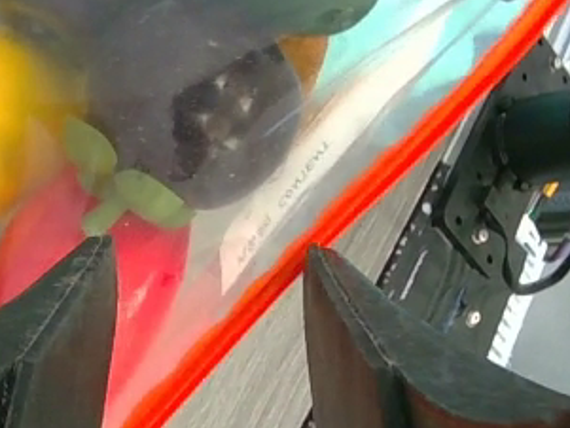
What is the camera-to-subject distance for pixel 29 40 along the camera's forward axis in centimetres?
22.3

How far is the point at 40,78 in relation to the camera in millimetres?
222

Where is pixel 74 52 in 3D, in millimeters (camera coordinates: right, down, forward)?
(-63, -48, 214)

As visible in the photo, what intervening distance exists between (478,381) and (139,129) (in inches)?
5.30

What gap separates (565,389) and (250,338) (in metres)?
0.297

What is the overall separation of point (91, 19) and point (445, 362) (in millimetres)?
164

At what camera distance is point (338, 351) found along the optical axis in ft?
0.345

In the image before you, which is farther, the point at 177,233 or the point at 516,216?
the point at 516,216

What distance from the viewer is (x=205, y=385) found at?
0.372 metres

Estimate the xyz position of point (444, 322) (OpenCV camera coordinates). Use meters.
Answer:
(0.101, 0.069, 0.491)

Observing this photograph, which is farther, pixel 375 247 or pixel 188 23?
pixel 375 247

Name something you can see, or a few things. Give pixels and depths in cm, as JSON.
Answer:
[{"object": "fake food", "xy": [161, 35], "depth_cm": 20.2}]

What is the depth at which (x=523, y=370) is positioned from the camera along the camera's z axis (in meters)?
0.545

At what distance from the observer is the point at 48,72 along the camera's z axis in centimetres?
22.0

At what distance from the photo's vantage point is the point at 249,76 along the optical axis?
0.633ft

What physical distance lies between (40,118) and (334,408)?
0.150 m

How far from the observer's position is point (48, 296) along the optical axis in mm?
107

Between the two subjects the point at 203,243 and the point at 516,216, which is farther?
the point at 516,216
